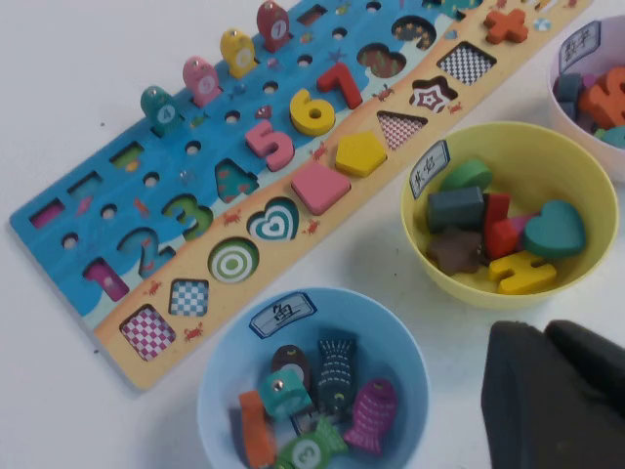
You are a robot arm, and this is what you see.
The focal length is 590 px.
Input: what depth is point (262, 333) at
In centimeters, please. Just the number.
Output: 34
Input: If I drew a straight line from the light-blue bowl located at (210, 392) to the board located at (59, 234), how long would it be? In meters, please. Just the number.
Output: 0.18
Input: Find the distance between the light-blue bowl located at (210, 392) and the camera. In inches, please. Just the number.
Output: 13
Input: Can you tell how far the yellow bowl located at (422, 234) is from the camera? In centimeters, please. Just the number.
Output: 37
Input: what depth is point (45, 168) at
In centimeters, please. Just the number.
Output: 46
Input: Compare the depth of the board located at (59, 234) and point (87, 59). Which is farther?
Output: point (87, 59)
